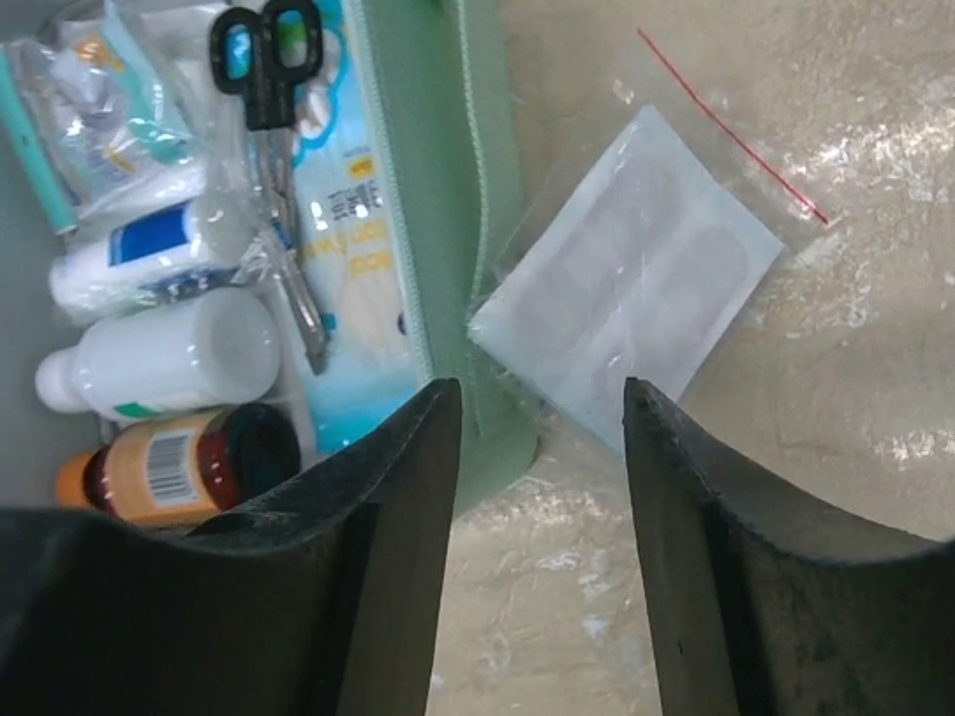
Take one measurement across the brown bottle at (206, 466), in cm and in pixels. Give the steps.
Actual size ≈ 10.6 cm
Endpoints: (56, 492), (298, 451)
Size in the image = √((298 − 56)² + (492 − 451)²) = 245 px
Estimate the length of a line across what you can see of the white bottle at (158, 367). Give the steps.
Actual size ≈ 4.0 cm
Endpoints: (144, 313), (171, 413)
Size in the image = √((171 − 144)² + (413 − 313)²) = 104 px
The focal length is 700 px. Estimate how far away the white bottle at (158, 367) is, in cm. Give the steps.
Distance from the camera = focal length × actual size ÷ size in the image = 700 × 4.0 ÷ 104 = 26.9 cm
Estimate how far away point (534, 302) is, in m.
0.197
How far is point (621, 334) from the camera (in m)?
0.203
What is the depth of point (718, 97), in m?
0.237
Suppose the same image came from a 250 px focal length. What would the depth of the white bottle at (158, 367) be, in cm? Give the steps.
Distance from the camera = focal length × actual size ÷ size in the image = 250 × 4.0 ÷ 104 = 9.6 cm
